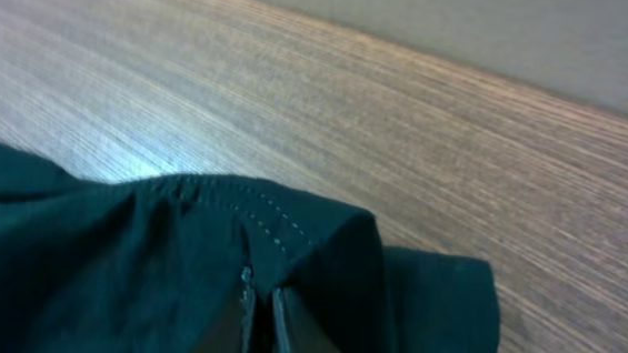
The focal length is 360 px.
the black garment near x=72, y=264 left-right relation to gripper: Left
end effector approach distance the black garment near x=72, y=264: 58 millimeters
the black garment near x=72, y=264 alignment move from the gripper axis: 93 millimeters left, then 46 millimeters down
